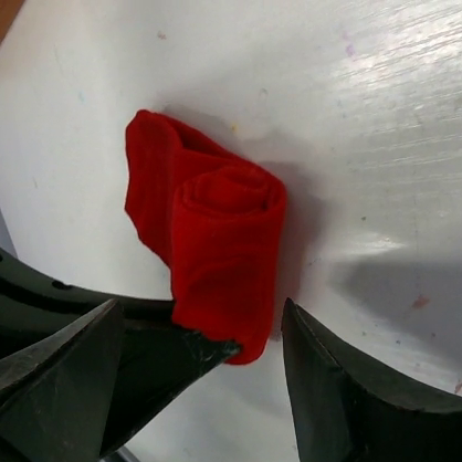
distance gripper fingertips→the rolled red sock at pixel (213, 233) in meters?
0.028 m
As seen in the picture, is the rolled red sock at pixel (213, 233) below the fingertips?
no
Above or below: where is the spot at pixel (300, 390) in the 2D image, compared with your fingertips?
below
